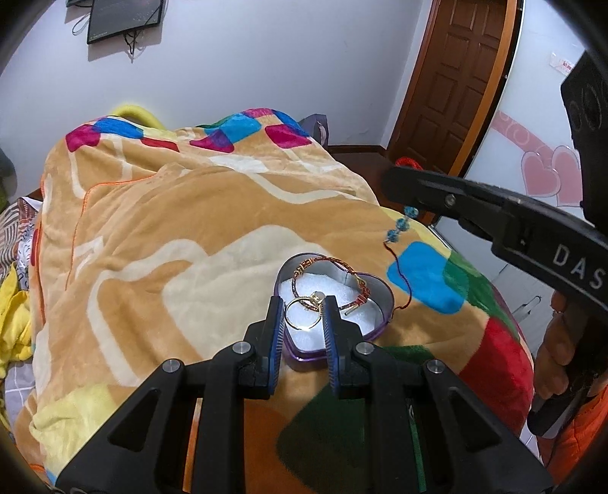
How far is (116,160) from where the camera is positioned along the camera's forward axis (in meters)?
0.33

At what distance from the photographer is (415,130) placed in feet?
5.41

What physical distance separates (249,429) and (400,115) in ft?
7.33

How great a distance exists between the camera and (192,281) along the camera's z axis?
0.648 ft

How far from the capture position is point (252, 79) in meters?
1.09

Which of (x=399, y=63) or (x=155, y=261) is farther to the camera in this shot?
(x=399, y=63)

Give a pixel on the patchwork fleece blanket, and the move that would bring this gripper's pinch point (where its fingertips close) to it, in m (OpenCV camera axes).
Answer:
(182, 236), offset (-0.125, -0.044, 0.086)

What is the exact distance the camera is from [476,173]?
86.6 cm

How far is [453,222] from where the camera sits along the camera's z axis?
1066mm

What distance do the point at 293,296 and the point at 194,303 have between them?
0.09 metres

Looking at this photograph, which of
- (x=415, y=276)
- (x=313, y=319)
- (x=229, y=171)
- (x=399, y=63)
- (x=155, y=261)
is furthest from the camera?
(x=399, y=63)

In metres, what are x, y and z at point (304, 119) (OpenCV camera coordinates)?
(0.002, -0.798, 1.341)

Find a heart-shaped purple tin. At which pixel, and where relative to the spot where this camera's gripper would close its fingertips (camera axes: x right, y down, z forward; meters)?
(380, 326), offset (0.057, 0.026, 0.031)

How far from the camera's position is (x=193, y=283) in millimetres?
197

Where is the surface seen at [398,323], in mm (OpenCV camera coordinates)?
(87, 74, 197)

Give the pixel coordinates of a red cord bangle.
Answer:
[329, 282]

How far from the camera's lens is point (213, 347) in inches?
6.30

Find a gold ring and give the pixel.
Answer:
(304, 313)

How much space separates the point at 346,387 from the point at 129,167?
48.5 cm

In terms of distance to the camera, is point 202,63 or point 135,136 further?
point 202,63

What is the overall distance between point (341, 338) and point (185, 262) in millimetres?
178
